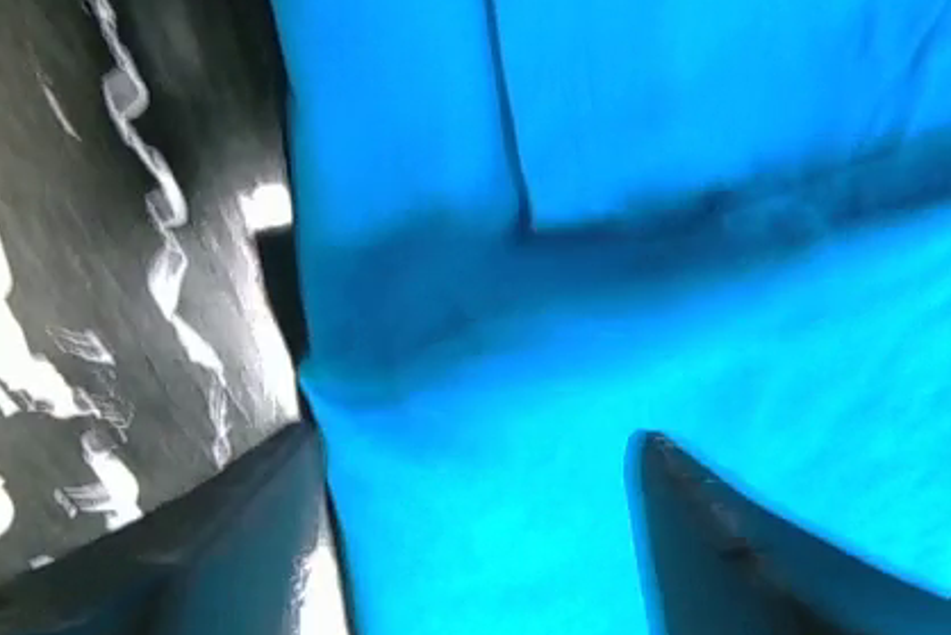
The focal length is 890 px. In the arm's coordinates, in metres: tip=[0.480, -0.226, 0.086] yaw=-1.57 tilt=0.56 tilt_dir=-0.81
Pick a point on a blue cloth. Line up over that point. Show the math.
Blue cloth: pixel (688, 69)
Going straight down, the gripper lands at: (363, 293)
Offset right in the image ≈ 0.077 m
Offset up in the image ≈ 0.045 m
Image right, in the arm's axes = (cos(yaw), sin(yaw)) = (cos(-1.57), sin(-1.57)) = (0.001, -1.000)
Image up, in the arm's axes = (-sin(yaw), cos(yaw)) = (1.000, 0.001)
Move = offset right × image right + offset up × image up = 0.077 × (0.001, -1.000) + 0.045 × (1.000, 0.001) = (0.045, -0.077) m
Goal = tip + move = (0.480, -0.226) + (0.045, -0.077) = (0.525, -0.303) m
Distance to move = √(0.045² + (-0.077)²) = 0.089 m
Lined up already (within 0.02 m)? 0.089 ≥ 0.02, so no
